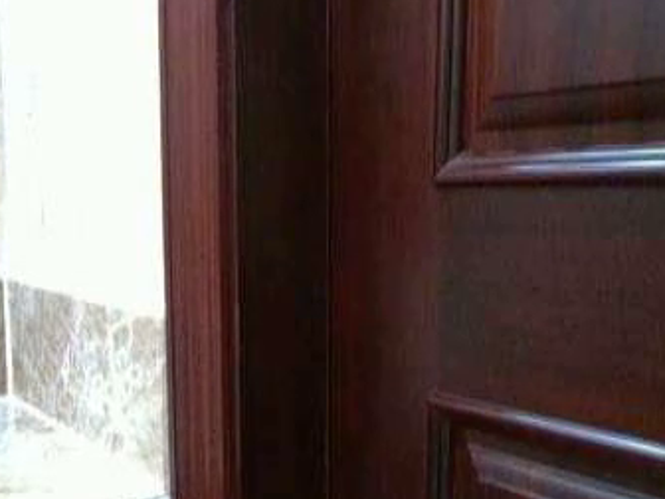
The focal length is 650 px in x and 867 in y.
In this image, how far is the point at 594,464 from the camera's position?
0.41 m

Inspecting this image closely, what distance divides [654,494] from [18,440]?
0.60 meters

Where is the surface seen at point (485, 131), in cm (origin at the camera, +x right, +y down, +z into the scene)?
(11.2, -6.3, 47.3)

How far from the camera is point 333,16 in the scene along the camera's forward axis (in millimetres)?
562

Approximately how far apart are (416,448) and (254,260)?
0.17 m

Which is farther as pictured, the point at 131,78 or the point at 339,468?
the point at 131,78

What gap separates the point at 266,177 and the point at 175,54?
0.09 metres

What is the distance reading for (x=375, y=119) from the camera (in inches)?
21.08

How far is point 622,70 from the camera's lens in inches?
15.94

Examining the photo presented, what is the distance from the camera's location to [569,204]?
428mm

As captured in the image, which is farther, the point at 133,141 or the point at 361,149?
the point at 133,141

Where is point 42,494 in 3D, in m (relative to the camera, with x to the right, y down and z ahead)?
(-0.246, 0.157, 0.543)

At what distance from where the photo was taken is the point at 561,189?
43.3 cm

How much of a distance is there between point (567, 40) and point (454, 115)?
91 mm

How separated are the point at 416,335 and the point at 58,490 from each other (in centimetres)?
32.2

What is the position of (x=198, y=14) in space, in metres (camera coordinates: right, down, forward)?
(-0.096, -0.125, 0.487)

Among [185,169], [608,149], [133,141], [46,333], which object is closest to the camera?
[608,149]

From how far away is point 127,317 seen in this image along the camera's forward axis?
60.0 cm

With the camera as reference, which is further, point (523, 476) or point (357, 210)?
point (357, 210)

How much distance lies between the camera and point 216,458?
498 mm

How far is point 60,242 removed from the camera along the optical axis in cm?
74.5

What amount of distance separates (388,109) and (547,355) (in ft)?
0.64

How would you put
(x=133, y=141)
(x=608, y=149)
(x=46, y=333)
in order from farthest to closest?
(x=46, y=333), (x=133, y=141), (x=608, y=149)
